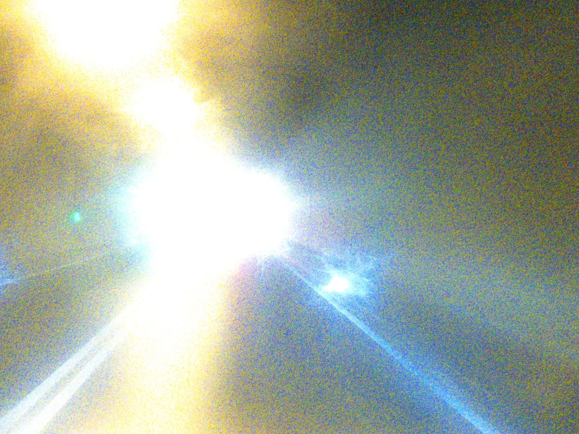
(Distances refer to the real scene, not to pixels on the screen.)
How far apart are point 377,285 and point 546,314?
25.1ft

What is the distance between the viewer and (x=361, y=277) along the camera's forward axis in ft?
60.3

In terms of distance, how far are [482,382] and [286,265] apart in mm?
18684

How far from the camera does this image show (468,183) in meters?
11.3

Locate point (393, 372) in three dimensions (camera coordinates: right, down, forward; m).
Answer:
(1.10, 1.56, 7.55)

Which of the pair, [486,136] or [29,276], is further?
[29,276]

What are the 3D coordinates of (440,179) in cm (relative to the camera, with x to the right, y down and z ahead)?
(266, -63, 1268)

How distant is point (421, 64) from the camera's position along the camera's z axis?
12.4 m

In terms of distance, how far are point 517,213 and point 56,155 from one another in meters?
20.5

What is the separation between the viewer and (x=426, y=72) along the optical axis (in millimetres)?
12418

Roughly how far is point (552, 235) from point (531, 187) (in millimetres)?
960

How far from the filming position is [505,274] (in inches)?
373

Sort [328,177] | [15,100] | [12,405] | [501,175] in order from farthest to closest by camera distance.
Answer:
[328,177] → [15,100] → [501,175] → [12,405]

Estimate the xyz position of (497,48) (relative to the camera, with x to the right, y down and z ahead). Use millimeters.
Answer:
(2681, -2083, 9306)

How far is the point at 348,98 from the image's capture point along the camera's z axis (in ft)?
60.7

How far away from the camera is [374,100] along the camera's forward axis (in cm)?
1653

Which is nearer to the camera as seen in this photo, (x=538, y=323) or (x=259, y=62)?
(x=538, y=323)

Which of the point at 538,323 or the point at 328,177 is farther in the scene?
the point at 328,177

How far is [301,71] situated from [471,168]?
7.59m

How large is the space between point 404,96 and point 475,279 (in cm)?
480

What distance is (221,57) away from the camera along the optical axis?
16.1 meters

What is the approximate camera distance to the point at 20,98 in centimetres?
1974

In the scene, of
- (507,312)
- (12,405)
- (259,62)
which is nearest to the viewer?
(12,405)
